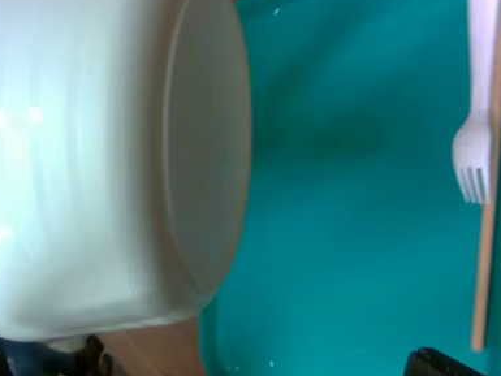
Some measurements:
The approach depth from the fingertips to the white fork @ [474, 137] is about 19 cm.
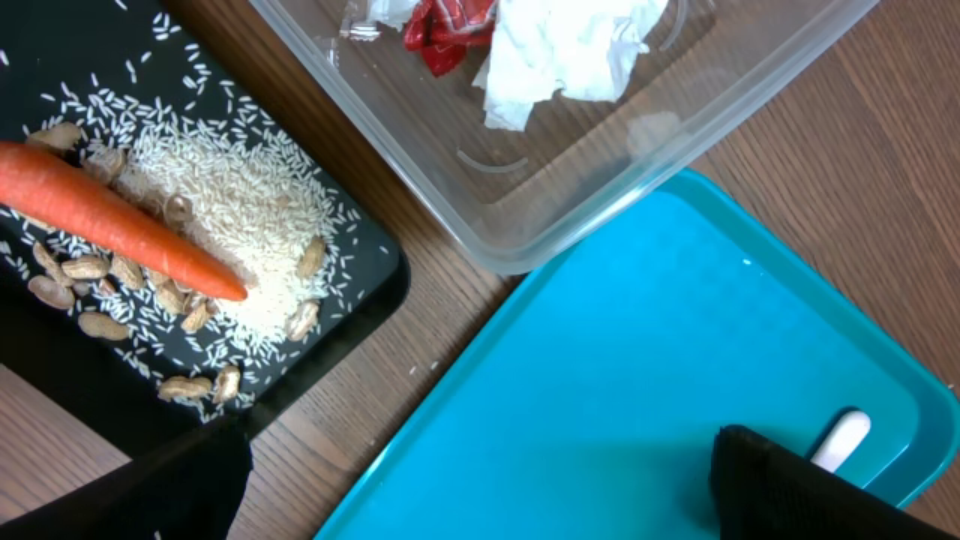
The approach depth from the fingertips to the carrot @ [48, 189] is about 15 cm.
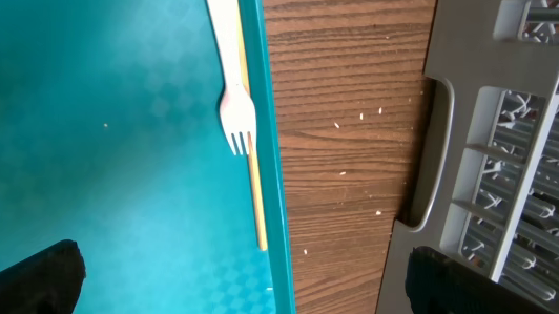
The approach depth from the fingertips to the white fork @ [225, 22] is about 17 cm.
